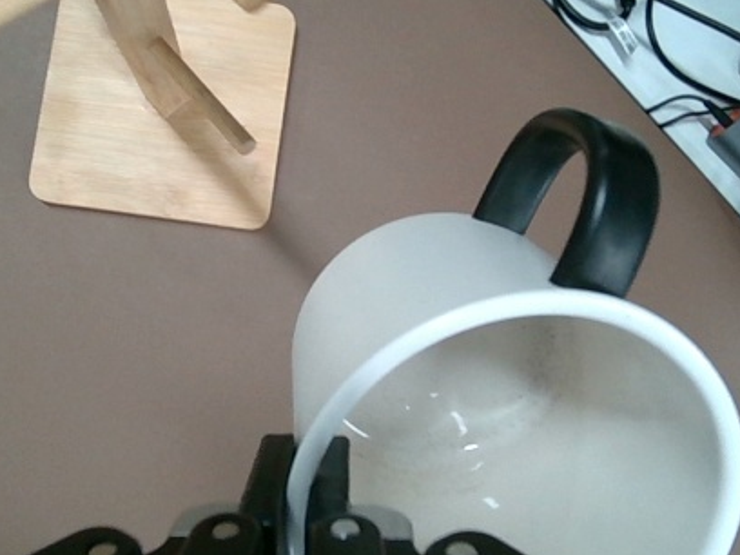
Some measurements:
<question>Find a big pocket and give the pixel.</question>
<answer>I can't see the big pocket here.</answer>
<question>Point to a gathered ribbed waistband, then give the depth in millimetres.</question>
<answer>I'd need a view that shows the gathered ribbed waistband, and this one doesn't.</answer>
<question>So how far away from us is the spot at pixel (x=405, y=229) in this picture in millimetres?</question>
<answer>About 179 mm.</answer>
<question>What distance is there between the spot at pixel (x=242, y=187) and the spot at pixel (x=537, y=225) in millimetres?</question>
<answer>About 210 mm apart.</answer>
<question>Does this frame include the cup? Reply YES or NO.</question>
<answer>YES</answer>
